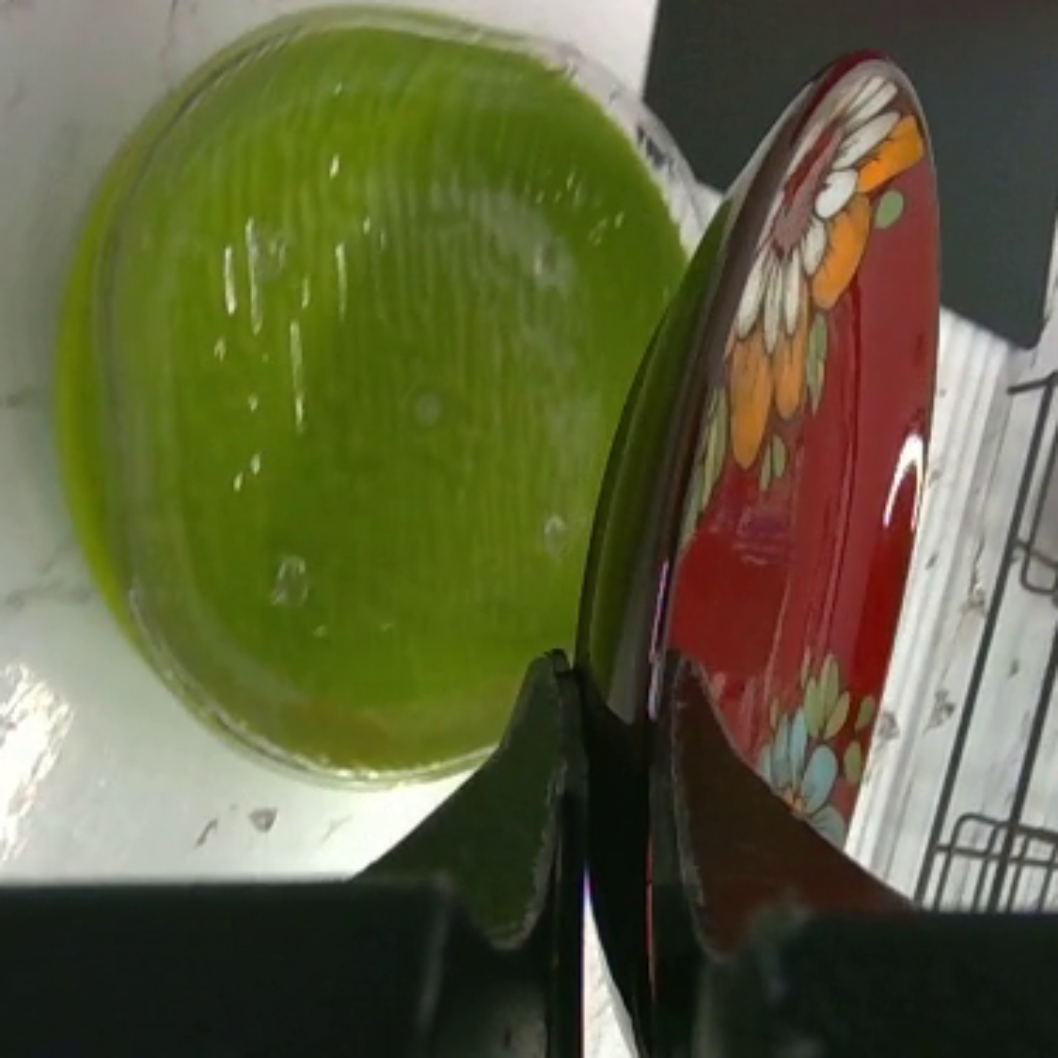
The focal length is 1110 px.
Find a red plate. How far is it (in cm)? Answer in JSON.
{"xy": [808, 466], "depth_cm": 19.5}
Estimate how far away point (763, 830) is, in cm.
8.9
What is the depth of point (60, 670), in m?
0.194
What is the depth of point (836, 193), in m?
0.170
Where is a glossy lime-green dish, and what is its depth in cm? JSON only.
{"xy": [382, 260], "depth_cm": 21.6}
